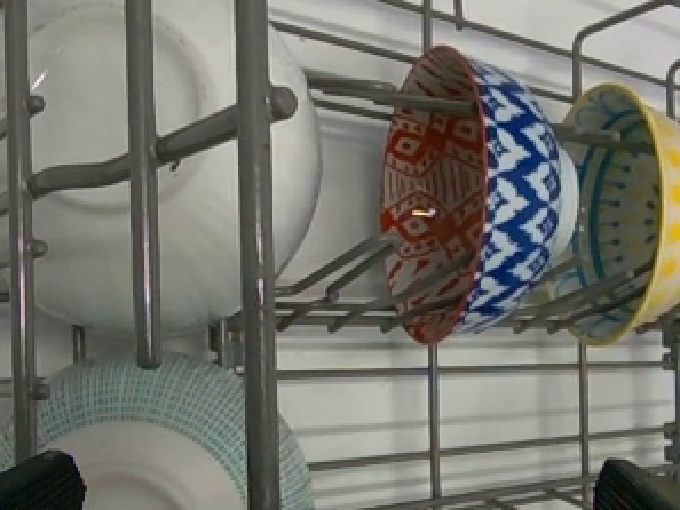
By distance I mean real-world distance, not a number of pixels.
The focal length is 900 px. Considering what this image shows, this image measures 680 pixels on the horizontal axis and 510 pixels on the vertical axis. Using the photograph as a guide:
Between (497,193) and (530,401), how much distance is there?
0.215m

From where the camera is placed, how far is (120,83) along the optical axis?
0.805 feet

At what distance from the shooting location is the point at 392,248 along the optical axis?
0.410 m

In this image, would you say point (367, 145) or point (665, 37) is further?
point (665, 37)

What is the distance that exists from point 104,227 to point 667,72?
1.557 ft

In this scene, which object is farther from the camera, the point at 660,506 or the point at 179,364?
the point at 179,364

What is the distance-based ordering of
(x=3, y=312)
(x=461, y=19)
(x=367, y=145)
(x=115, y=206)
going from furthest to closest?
(x=461, y=19) > (x=367, y=145) > (x=3, y=312) > (x=115, y=206)

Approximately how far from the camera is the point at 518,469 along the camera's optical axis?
476 millimetres

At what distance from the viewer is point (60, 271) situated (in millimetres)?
256

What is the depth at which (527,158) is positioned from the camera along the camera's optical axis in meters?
0.320

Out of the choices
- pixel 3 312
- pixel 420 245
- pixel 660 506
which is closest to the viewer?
pixel 660 506

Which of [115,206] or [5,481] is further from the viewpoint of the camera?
[115,206]

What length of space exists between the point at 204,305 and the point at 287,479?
60mm

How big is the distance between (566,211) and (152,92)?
0.703 ft

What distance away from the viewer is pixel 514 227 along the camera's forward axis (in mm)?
318

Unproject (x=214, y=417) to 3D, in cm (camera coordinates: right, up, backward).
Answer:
(-3.7, -4.9, -26.5)

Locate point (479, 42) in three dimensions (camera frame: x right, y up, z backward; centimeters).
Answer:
(7.7, 11.5, -50.5)

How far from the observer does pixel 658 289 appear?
38.5cm

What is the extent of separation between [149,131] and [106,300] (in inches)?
4.39

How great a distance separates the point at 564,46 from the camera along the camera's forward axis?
1.805 ft

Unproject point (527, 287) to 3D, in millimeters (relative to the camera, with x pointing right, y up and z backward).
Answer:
(71, -13, -339)

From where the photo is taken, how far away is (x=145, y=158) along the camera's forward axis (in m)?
0.161

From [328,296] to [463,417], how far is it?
0.114m
